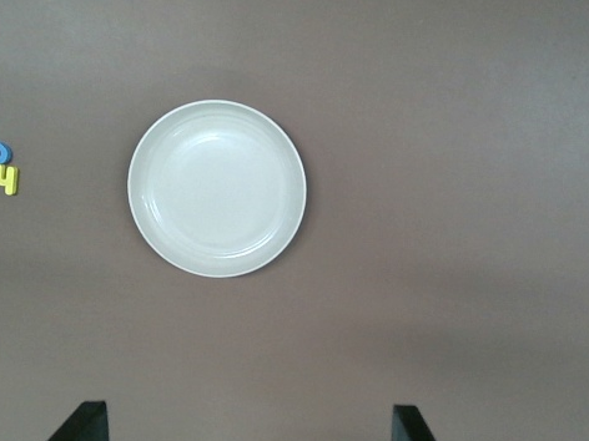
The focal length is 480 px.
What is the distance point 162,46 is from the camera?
53.6 cm

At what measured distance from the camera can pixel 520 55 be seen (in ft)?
1.77

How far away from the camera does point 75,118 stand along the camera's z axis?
1.802 ft

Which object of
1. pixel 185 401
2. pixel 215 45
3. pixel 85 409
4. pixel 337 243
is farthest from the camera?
pixel 185 401

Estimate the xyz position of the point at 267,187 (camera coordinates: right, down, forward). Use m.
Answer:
(-0.031, -0.038, 0.558)

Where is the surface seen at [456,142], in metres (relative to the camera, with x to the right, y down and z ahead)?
(0.184, -0.088, 0.556)

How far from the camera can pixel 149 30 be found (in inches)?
20.97

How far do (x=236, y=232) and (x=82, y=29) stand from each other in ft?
0.92

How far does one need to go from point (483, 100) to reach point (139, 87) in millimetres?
386

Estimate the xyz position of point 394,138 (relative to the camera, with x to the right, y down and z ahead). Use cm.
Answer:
(11.4, -9.2, 55.5)

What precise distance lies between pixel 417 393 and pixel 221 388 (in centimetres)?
25.2

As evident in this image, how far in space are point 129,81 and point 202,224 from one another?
18.0 centimetres

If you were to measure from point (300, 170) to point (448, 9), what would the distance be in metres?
0.24

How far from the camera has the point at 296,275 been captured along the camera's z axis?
584 millimetres

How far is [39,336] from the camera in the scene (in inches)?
23.57

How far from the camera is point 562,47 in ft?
1.76

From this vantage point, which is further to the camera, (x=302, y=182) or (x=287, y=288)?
(x=287, y=288)

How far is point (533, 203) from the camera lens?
1.866ft

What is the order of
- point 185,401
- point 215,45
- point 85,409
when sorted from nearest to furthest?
point 85,409 < point 215,45 < point 185,401

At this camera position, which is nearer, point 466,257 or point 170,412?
point 466,257

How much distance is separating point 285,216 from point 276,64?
0.17 meters

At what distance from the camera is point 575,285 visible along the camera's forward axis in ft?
1.93
